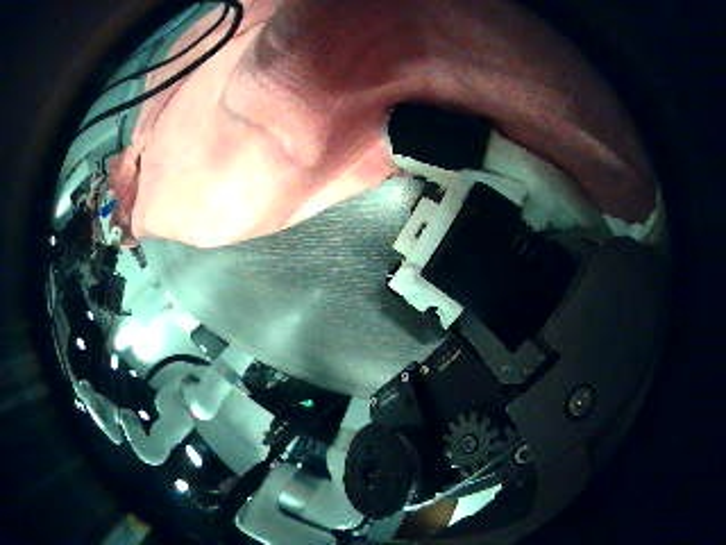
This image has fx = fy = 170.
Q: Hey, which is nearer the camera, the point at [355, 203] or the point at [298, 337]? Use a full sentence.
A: Between the point at [355, 203] and the point at [298, 337], the one closer to the camera is the point at [355, 203].
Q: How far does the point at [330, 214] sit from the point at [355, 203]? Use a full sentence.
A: The point at [355, 203] and the point at [330, 214] are 14 mm apart.
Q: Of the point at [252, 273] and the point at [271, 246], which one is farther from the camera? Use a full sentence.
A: Between the point at [271, 246] and the point at [252, 273], the more distant from the lens is the point at [252, 273].
